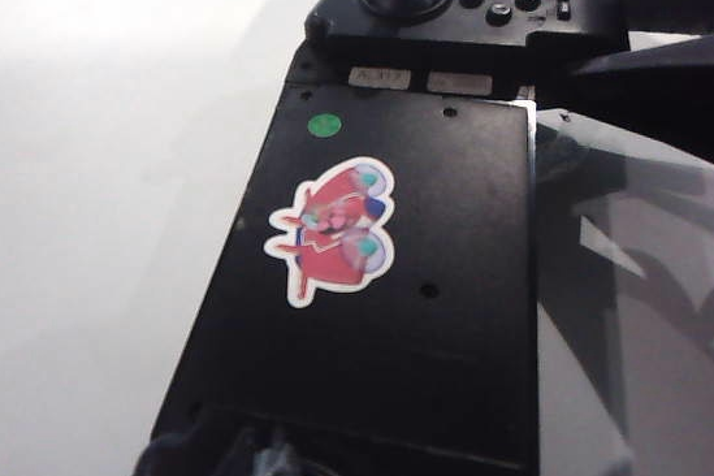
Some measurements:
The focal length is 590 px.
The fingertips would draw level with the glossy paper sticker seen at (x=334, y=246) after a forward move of 6.6 cm.
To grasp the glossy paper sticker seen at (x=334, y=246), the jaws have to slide right.
